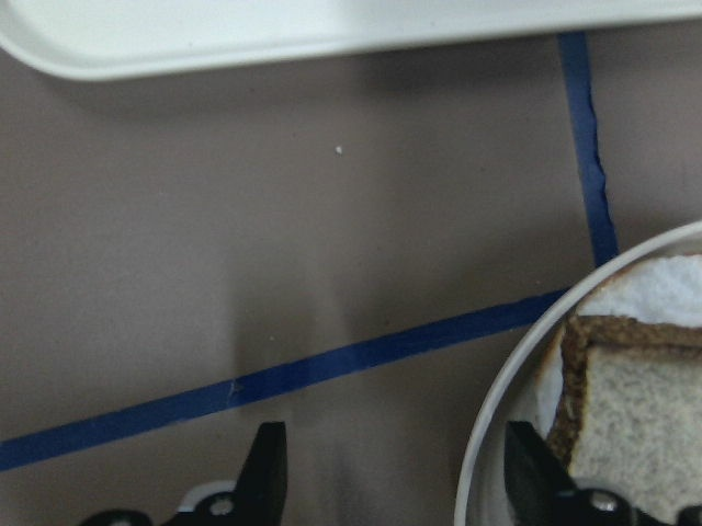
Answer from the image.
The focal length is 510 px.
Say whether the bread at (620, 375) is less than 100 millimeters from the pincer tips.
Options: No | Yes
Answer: Yes
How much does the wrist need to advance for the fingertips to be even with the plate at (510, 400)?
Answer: 1.3 centimeters
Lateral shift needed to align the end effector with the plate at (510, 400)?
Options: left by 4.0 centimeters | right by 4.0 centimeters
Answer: right by 4.0 centimeters
